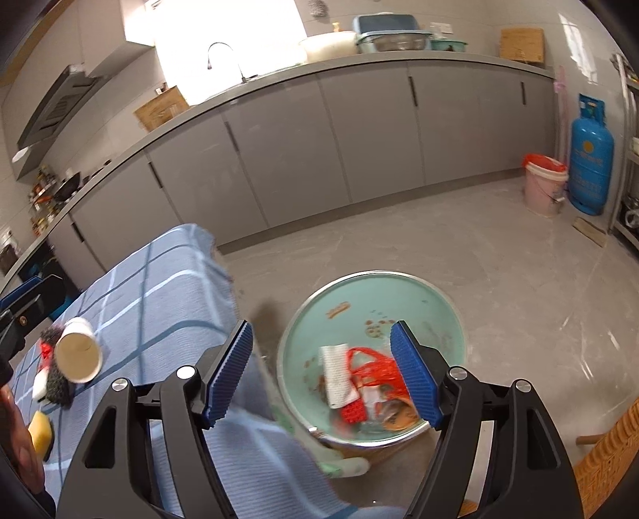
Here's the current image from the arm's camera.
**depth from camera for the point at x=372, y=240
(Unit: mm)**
1047

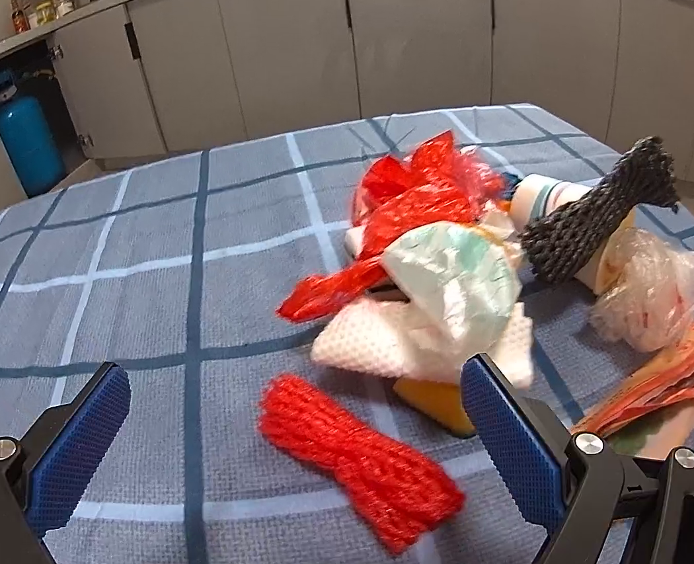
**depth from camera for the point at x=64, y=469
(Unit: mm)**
65

